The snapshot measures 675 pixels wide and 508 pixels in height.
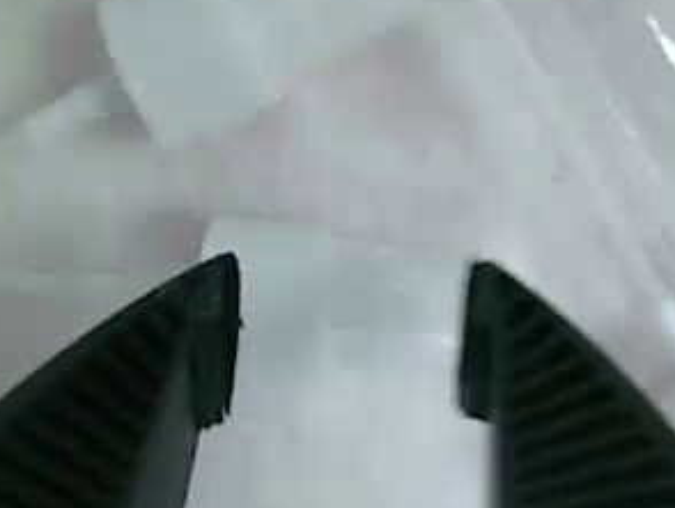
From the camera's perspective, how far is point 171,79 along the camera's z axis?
152mm

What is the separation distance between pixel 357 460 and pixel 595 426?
6.8cm

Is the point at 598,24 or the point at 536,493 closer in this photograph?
the point at 536,493

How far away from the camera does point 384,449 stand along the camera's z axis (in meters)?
0.166

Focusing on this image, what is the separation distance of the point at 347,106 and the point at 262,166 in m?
0.016

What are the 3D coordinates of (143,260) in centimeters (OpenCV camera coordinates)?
(-3.1, 0.1, 16.7)

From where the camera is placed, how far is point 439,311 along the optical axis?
0.162 metres

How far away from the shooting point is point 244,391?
0.168 m

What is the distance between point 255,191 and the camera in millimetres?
163

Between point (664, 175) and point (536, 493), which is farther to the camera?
point (664, 175)

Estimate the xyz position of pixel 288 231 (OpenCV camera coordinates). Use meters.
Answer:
(-0.008, -0.004, 0.161)

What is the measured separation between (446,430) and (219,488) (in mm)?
38

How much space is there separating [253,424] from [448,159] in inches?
2.07

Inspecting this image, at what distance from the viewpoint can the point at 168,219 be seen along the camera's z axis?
165 mm

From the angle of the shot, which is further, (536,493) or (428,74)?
(428,74)

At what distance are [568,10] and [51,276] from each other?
0.301 feet

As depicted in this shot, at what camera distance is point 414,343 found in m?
0.163

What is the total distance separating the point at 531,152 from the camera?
0.158 m

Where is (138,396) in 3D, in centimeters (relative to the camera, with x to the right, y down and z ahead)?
(-2.1, 1.5, 11.2)

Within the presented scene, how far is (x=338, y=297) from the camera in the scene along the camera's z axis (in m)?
0.163

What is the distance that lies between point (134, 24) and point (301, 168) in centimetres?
3.4
